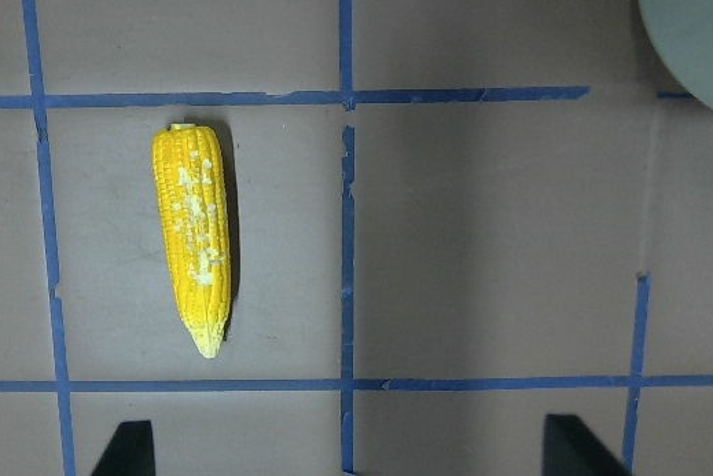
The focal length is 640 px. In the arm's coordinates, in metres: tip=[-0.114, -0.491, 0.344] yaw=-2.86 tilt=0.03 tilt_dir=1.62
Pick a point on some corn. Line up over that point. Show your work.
Corn: pixel (194, 237)
Spot straight below the gripper: (316, 213)
Error right in the image ≈ -0.089 m
Error up in the image ≈ -0.010 m
Image right, in the arm's axes = (cos(yaw), sin(yaw)) = (cos(-2.86), sin(-2.86)) = (-0.961, -0.278)
Image up, in the arm's axes = (-sin(yaw), cos(yaw)) = (0.278, -0.961)
Move = error right × image right + error up × image up = -0.089 × (-0.961, -0.278) + (-0.010) × (0.278, -0.961) = (0.083, 0.034) m
Goal = tip + move = (-0.114, -0.491) + (0.083, 0.034) = (-0.031, -0.457) m
Length of the move = √(0.083² + 0.034²) = 0.090 m
Lined up before the move (within 0.02 m)? 0.090 ≥ 0.02, so no
